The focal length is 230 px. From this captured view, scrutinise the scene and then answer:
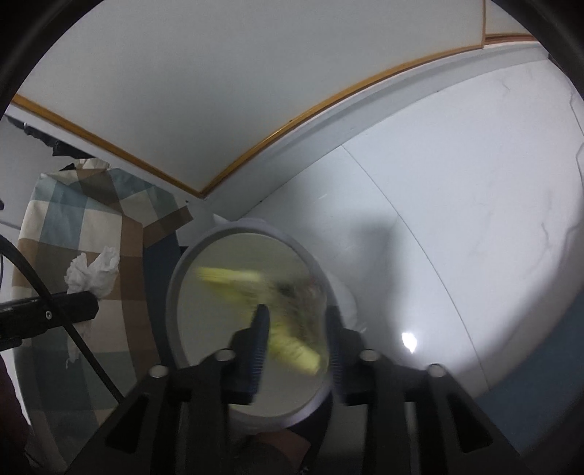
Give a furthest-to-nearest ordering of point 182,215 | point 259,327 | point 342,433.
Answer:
1. point 182,215
2. point 342,433
3. point 259,327

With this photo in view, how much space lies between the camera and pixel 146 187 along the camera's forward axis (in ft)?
1.085

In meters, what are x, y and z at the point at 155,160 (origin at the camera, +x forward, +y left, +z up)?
(0.270, 0.215, 0.140)

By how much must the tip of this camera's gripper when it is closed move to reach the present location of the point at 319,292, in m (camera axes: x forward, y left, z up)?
(0.030, -0.015, 0.009)

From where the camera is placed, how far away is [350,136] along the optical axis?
406mm

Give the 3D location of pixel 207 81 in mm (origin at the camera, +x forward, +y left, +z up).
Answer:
(206, 114, 217)

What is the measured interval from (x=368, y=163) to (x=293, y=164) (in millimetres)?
145

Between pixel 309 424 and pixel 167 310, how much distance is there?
27.4 centimetres

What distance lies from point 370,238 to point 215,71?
1.139ft

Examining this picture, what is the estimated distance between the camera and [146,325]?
21.7cm

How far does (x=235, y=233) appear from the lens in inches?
7.89

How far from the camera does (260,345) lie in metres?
0.088

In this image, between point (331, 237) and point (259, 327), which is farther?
point (331, 237)

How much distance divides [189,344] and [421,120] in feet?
1.835

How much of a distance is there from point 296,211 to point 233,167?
150 millimetres

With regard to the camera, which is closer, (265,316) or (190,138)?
(265,316)

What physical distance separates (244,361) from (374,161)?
41.4cm

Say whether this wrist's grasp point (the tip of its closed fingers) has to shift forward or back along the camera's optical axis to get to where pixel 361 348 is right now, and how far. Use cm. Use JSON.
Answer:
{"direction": "back", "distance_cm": 4.5}

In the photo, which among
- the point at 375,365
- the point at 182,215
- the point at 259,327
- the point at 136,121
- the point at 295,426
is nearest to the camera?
the point at 375,365

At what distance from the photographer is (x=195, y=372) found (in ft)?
0.223

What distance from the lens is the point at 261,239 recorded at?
0.636ft

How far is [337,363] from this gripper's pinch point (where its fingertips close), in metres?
0.053

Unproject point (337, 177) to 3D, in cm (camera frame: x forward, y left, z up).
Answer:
(41.2, -7.6, 14.7)

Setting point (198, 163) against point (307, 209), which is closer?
point (198, 163)

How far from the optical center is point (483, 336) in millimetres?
256

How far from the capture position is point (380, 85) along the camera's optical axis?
0.297m

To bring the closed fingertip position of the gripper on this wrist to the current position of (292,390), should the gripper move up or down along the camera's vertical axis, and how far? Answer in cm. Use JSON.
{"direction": "down", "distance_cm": 7.8}
